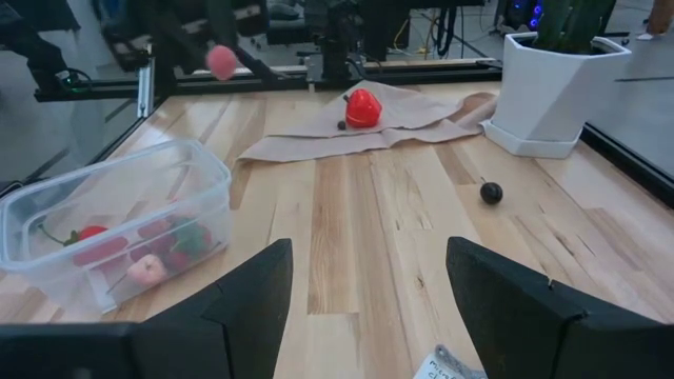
Is it the spot at pixel (357,323) or the spot at pixel (250,146) that's closer to the camera?
Answer:
The spot at pixel (357,323).
Is it the spot at pixel (301,254) or the spot at pixel (94,239) that's closer to the camera?
Answer:
The spot at pixel (94,239).
Is it the spot at pixel (35,296) or the spot at pixel (349,115) that's closer to the camera?
Answer:
The spot at pixel (35,296).
What's the length of the vector from the spot at pixel (35,296) to the spot at pixel (357,323)?
Answer:
30.0 centimetres.
Does the gap between the lens and the spot at pixel (435,285) exceed 23 centimetres?
Answer:
Yep.
Please determine how far apart the spot at pixel (349,115) and the spot at pixel (94,239) are.
Answer:
39.8 centimetres.
